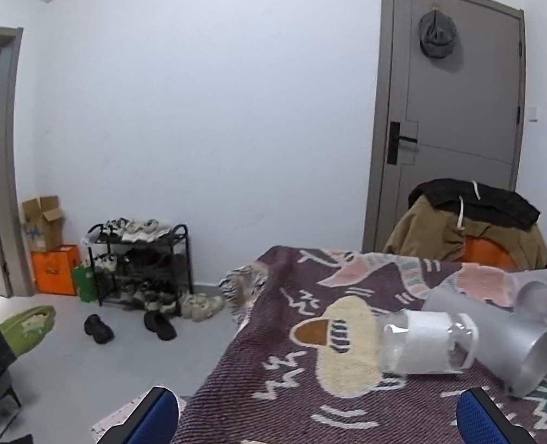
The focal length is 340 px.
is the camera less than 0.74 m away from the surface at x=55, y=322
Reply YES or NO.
NO
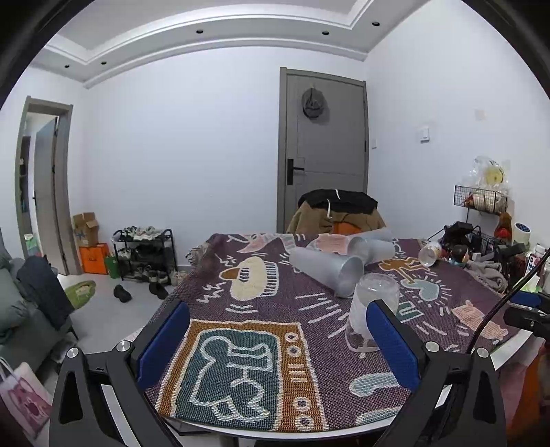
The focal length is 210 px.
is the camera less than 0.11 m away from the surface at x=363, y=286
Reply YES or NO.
NO
